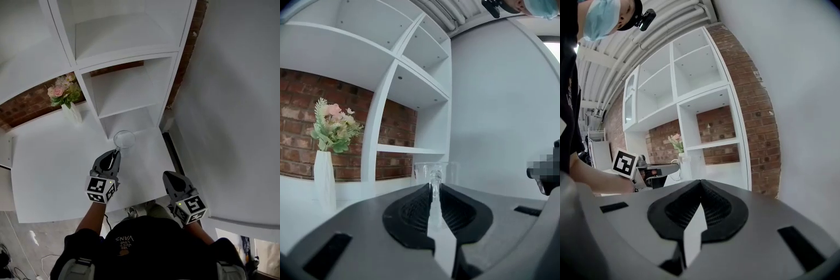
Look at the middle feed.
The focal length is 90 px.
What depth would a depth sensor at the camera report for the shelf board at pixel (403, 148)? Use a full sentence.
From the lens, the shelf board at pixel (403, 148) is about 227 mm away.
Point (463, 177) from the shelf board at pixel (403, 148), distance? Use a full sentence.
A string stretched from point (463, 177) to the shelf board at pixel (403, 148) would measure 582 mm.
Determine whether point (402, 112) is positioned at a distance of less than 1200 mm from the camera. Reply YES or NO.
YES
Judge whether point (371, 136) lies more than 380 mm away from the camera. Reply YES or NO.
NO
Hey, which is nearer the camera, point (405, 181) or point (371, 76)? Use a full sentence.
In the comparison between point (405, 181) and point (371, 76), the closer to the camera is point (371, 76).
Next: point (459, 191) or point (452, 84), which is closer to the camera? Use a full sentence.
From the camera's viewpoint, the closer of point (459, 191) and point (452, 84) is point (459, 191).
